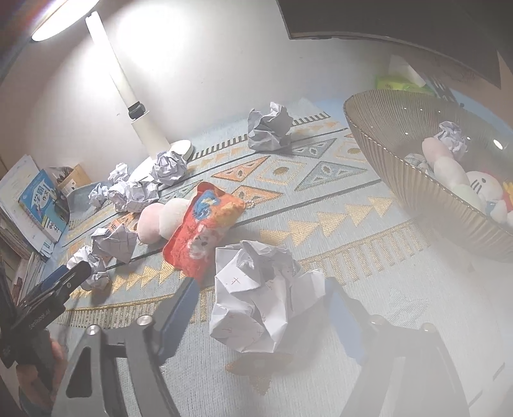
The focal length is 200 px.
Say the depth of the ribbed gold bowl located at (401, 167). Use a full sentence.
The depth of the ribbed gold bowl located at (401, 167) is 8.3 cm.

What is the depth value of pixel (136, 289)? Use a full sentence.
Pixel (136, 289) appears at a camera distance of 17.3 cm.

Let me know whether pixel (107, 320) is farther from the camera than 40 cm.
No.

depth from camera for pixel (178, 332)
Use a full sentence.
The estimated depth of pixel (178, 332) from the camera is 7.5 cm.

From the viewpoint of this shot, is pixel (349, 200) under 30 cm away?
Yes.

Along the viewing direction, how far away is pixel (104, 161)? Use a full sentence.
The depth of pixel (104, 161) is 39.3 cm.

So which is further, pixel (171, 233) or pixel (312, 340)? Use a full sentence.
Checking pixel (171, 233) against pixel (312, 340), the farther from the camera turns out to be pixel (171, 233).

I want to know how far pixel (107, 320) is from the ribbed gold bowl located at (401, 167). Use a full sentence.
The vector from pixel (107, 320) to the ribbed gold bowl located at (401, 167) has a length of 28.9 cm.

